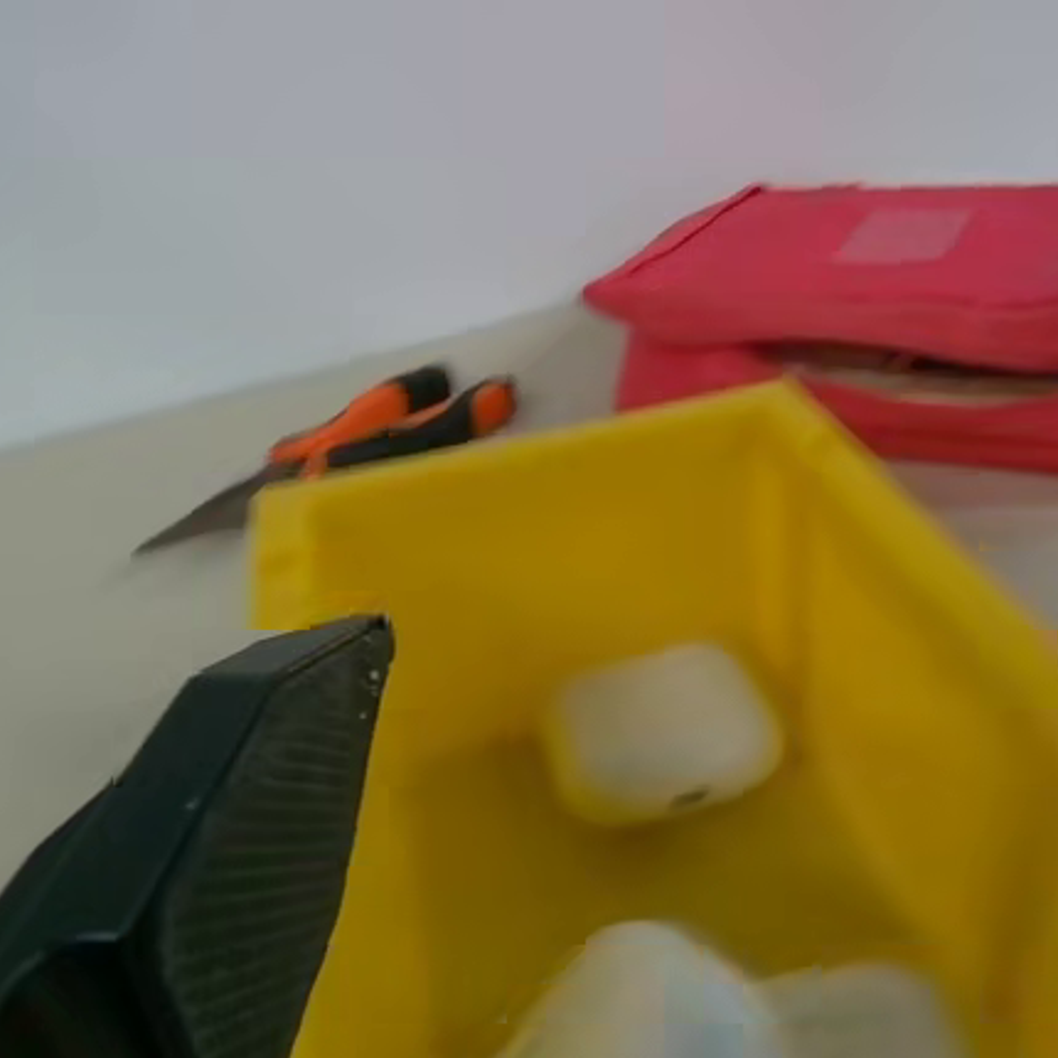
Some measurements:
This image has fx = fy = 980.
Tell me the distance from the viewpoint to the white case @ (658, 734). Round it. 22 cm
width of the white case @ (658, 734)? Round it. 5 cm
